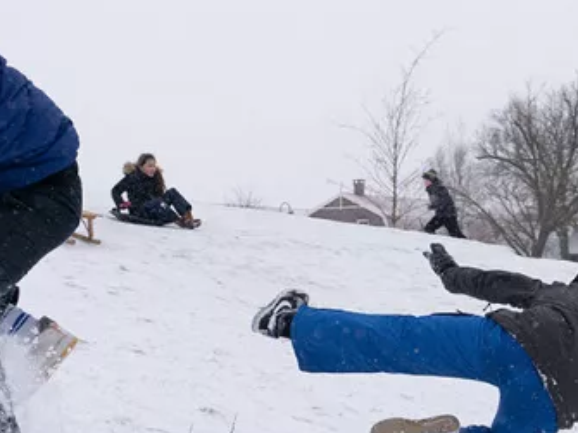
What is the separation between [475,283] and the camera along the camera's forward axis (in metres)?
4.28

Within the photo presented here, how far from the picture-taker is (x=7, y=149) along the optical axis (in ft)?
9.44

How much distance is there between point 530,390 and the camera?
3.35 m

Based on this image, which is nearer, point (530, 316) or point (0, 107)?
point (0, 107)

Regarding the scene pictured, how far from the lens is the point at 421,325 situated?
3.42 metres

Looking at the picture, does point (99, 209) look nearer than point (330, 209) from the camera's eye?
Yes

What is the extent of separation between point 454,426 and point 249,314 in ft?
19.1

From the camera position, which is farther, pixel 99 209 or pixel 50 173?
pixel 99 209

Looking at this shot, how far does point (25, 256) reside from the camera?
113 inches

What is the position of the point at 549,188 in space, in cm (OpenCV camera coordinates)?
(1238, -128, 4188)

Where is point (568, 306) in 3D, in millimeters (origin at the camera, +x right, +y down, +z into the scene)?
(1162, 374, 3631)

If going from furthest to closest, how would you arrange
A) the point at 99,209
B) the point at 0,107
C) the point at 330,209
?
the point at 330,209 → the point at 99,209 → the point at 0,107

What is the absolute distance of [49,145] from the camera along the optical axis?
301 cm

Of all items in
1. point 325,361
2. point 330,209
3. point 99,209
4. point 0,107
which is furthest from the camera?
point 330,209

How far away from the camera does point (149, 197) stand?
12.4m

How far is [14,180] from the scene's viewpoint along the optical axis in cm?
294

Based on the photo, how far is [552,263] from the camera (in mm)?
14249

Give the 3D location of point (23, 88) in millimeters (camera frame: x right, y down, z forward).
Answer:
(-879, -419, 2949)

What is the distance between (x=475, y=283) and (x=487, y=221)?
42853 millimetres

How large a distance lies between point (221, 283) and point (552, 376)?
22.3ft

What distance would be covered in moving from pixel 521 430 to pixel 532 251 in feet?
142

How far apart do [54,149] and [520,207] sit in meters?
44.4

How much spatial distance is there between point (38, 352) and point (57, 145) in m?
0.77
